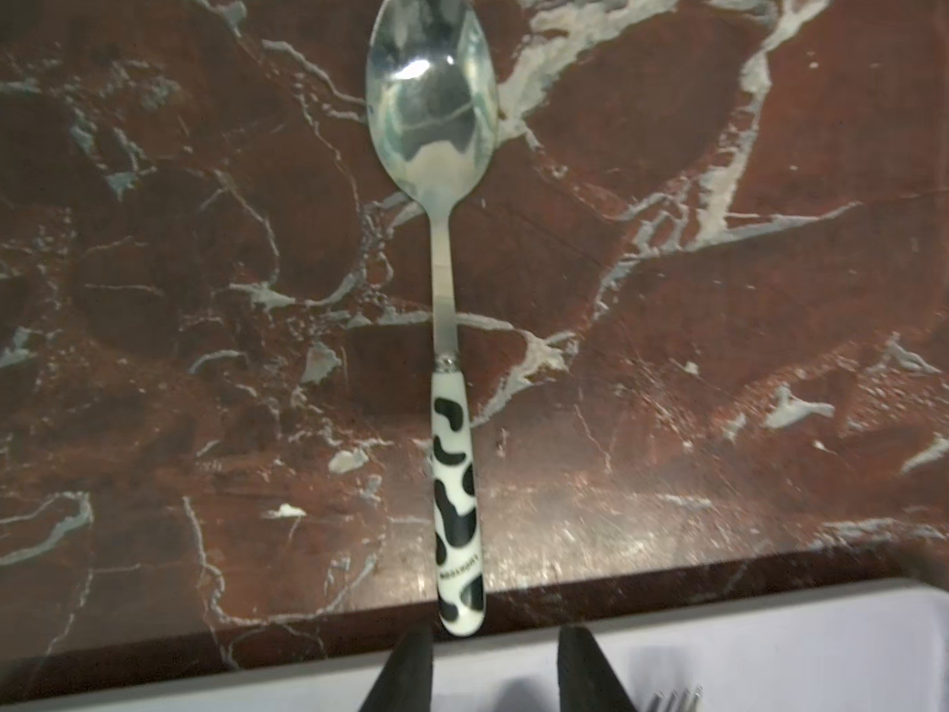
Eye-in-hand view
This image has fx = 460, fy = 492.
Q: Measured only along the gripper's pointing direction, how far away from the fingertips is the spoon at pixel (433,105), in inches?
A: Approx. 3.3 inches
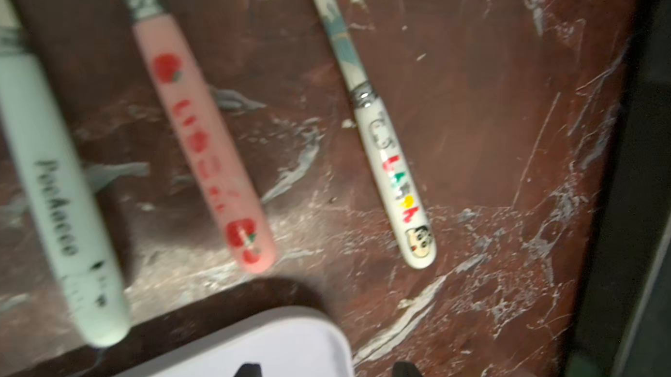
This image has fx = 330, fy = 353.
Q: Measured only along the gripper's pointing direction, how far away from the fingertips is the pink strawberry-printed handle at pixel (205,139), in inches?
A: Approx. 1.1 inches
